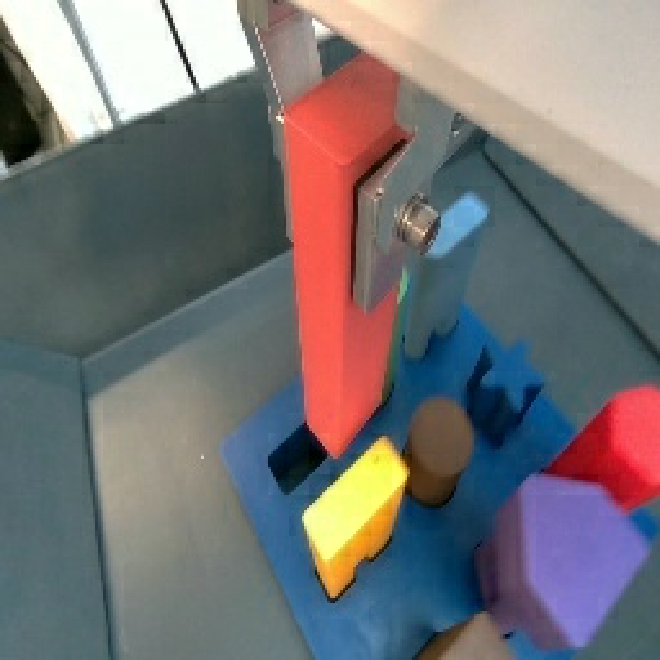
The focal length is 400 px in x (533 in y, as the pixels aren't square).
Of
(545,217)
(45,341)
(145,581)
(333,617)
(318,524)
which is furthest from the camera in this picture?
(545,217)

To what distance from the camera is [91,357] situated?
41.6 cm

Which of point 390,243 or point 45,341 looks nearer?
point 390,243

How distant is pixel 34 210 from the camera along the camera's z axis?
33.7 centimetres

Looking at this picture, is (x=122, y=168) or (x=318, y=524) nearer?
(x=318, y=524)

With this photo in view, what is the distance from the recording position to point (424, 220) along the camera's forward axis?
0.117 metres

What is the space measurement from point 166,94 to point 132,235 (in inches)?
4.83

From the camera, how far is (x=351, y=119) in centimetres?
11.7

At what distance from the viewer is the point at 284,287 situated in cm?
44.1

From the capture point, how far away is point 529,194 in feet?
1.535

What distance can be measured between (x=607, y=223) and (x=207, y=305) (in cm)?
42.4

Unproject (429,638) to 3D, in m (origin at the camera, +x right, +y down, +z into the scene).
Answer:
(0.069, 0.150, 0.258)

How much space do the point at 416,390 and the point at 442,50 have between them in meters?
0.274

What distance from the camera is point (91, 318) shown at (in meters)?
0.399

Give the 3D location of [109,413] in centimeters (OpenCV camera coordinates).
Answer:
(-20.7, 6.1, 38.8)

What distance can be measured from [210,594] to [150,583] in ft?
0.164

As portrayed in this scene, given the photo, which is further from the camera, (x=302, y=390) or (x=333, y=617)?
(x=302, y=390)

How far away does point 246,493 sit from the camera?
301 millimetres

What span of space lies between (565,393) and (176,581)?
367 mm

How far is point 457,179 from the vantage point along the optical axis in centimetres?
49.9

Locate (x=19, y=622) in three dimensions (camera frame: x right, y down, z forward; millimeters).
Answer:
(-211, 153, 279)

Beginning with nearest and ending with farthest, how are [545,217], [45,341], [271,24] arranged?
[271,24]
[45,341]
[545,217]

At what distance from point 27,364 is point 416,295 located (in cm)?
35.7
